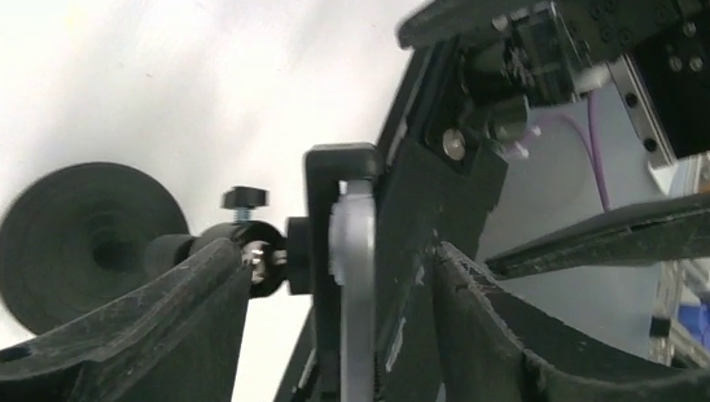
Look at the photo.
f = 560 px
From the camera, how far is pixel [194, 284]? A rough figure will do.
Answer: Roughly 0.11 meters.
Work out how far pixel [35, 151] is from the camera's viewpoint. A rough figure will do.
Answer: It's about 0.33 meters away.
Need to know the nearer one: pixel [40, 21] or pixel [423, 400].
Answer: Closer: pixel [40, 21]
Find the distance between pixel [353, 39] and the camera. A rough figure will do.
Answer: Pixel [353, 39] sits about 0.49 meters away.
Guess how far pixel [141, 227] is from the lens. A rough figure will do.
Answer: I'd estimate 0.35 meters.
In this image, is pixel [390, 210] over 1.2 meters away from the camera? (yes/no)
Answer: no
